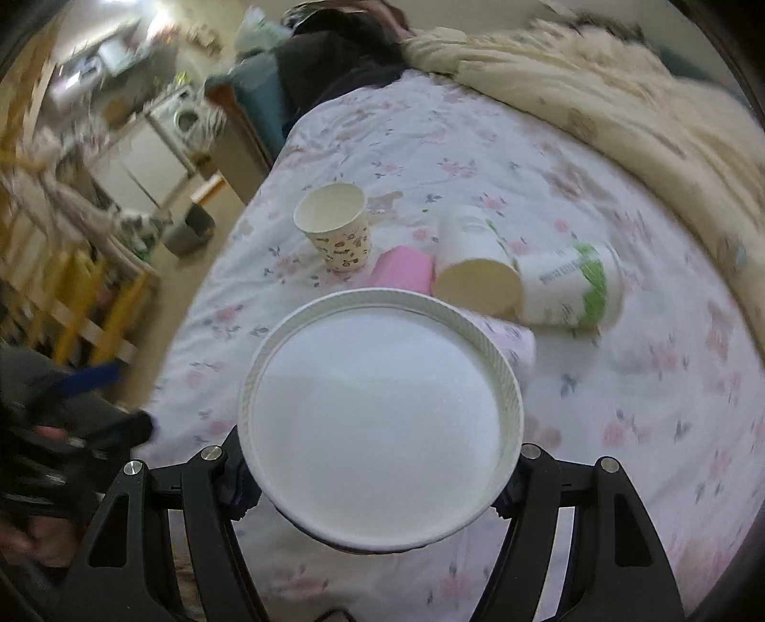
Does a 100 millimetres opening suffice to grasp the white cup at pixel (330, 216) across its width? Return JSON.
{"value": true}
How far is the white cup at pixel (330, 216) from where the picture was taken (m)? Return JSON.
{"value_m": 0.252}
